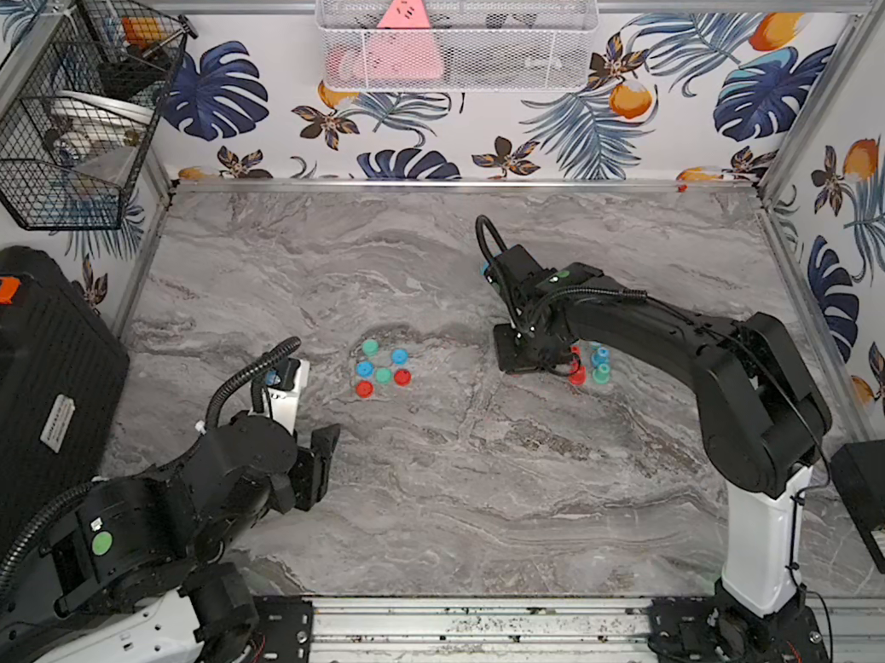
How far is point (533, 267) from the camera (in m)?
0.791
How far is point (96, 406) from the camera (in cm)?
88.1
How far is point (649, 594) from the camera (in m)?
0.797
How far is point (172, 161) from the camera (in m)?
1.259
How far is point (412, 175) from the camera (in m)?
1.280
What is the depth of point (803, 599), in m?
0.665
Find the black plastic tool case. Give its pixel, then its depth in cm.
(21, 414), 72.9 cm
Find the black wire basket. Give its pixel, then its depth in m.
(64, 140), 0.845 m
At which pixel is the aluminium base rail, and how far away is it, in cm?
(357, 637), 77.3 cm
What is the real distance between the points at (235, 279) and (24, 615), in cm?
70.0
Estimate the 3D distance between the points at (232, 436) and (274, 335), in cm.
55.1
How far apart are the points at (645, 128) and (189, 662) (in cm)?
105.6
